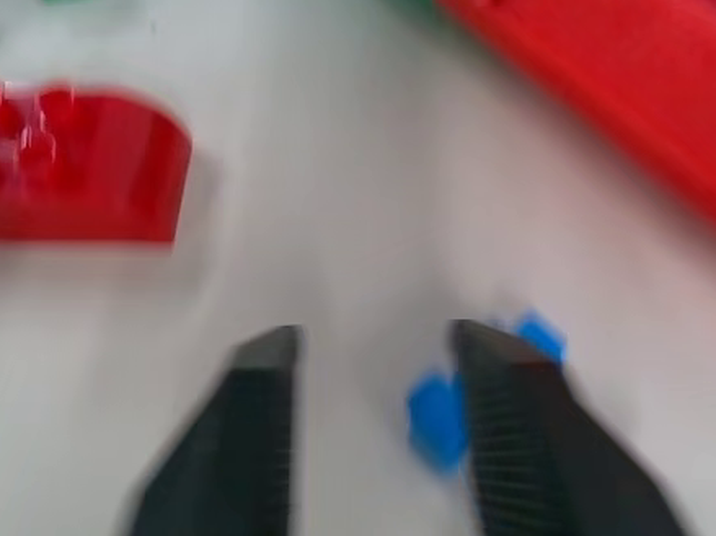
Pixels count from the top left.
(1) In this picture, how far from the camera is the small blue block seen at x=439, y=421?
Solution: Roughly 4.3 in.
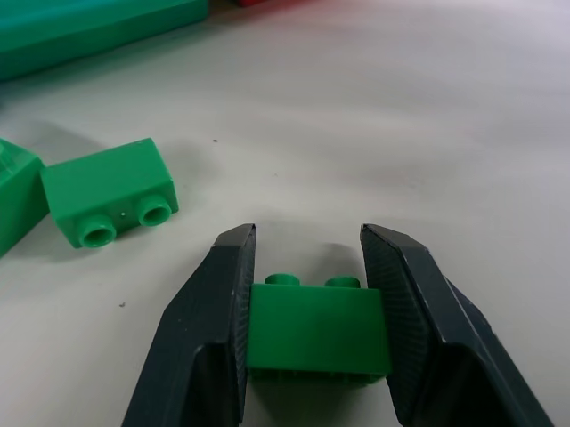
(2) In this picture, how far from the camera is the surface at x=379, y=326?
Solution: Roughly 3.1 in.
